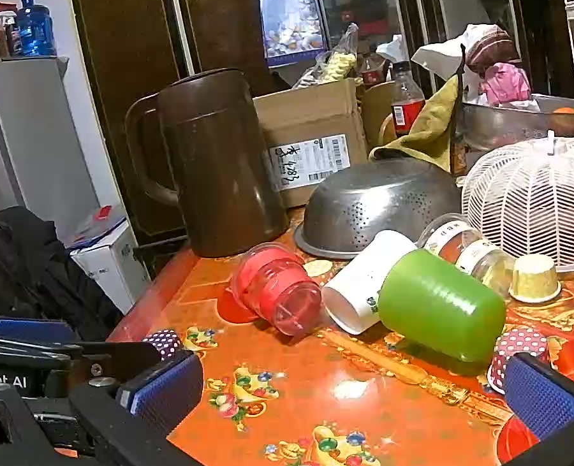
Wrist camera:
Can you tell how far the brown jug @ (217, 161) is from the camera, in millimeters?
roughly 655 millimeters
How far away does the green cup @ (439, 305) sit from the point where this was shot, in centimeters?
roughly 32.7 centimeters
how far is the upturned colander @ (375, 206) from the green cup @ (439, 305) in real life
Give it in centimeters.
roughly 25.6 centimeters
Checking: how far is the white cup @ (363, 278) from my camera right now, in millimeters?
roughly 394 millimeters
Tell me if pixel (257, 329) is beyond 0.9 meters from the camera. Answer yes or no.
no
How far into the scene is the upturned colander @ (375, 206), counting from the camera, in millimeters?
roughly 569 millimeters
